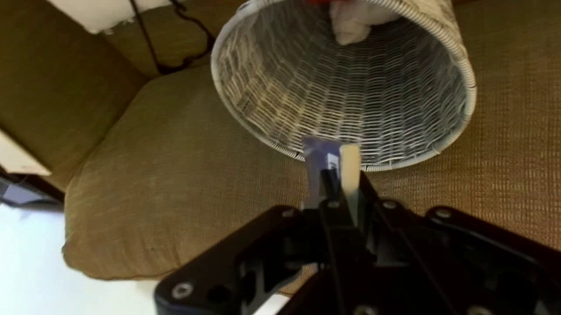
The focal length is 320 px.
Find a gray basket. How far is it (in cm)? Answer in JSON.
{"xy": [377, 93], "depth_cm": 49.2}
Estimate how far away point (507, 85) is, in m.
0.39
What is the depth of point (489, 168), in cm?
38.5
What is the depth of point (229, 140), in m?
0.58
